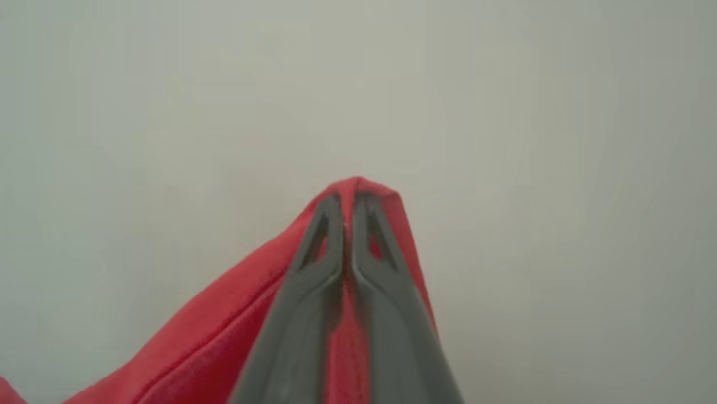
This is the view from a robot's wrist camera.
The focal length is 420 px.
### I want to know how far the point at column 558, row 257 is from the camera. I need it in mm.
Approx. 361 mm.

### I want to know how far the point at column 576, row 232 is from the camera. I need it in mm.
Approx. 341 mm.

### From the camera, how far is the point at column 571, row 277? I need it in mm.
Approx. 362 mm.

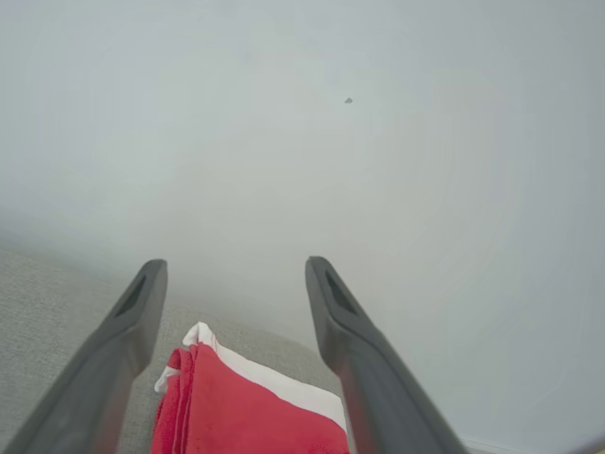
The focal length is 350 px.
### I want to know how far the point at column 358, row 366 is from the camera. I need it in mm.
Approx. 76 mm.

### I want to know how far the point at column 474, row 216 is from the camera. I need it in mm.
Approx. 424 mm.

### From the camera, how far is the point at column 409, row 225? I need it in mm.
Approx. 420 mm.

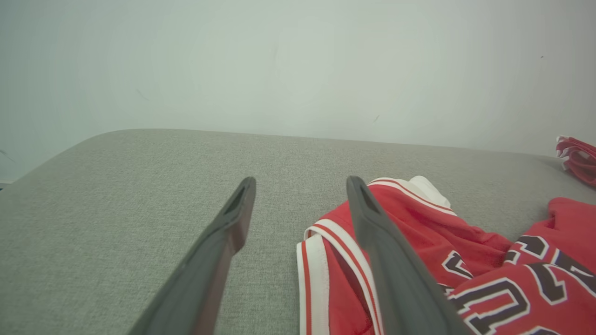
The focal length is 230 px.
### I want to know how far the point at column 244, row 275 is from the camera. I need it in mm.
Approx. 184 mm.

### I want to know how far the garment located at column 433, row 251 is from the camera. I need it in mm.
Approx. 188 mm.

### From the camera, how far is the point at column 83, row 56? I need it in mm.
Approx. 486 mm.

